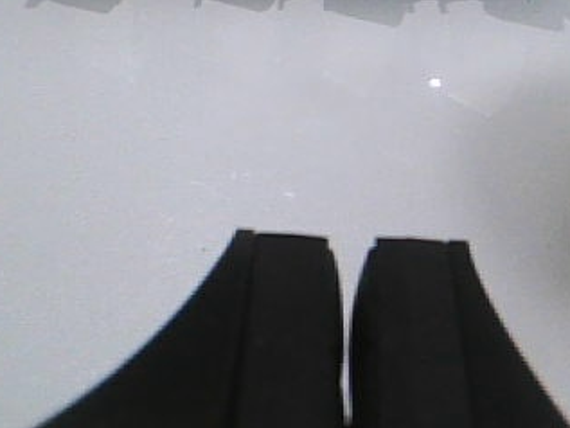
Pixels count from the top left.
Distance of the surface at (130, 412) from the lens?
8.1 centimetres
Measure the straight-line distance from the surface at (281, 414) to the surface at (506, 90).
51.2 centimetres
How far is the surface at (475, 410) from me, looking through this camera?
8.5 centimetres
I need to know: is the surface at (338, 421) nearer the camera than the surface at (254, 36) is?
Yes
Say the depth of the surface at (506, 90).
56.6 centimetres
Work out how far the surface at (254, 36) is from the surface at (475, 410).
55.0 centimetres
